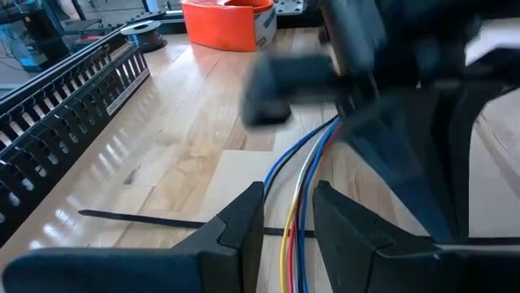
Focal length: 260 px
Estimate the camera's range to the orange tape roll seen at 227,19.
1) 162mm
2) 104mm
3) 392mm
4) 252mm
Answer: 3
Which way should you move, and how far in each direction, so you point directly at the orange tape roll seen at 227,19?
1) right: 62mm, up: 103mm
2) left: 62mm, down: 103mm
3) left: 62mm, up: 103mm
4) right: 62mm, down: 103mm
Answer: 3
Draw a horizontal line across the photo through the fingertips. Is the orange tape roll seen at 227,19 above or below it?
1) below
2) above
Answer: 2
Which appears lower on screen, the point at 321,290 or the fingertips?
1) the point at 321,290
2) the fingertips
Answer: 1
